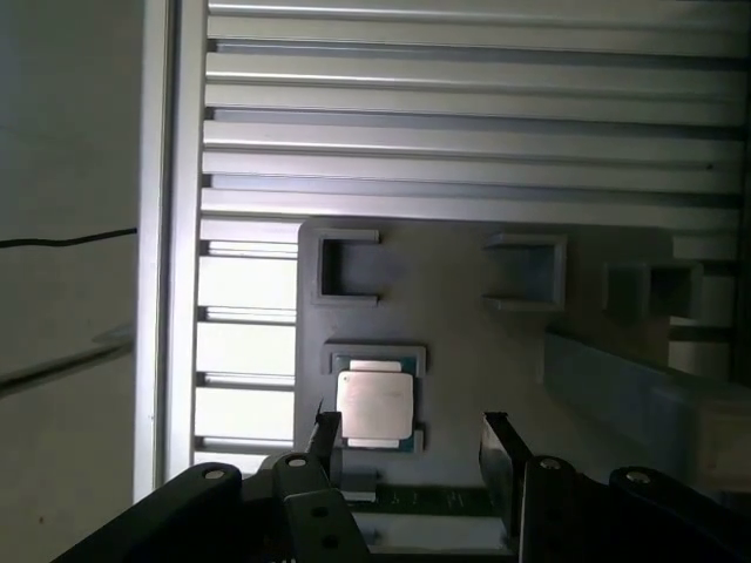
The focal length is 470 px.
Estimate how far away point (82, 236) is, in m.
1.11
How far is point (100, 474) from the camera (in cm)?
112.4
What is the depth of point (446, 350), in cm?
26.9
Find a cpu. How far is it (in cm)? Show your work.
Position in the image: (376, 406)
Endpoints: (374, 360), (374, 448)
Size in pixels = 448 − 360 = 88 px
Physical size ≈ 5.0 cm
Depth = focal length × physical size / size in pixels = 470 × 5.0 / 88 = 26.7 cm
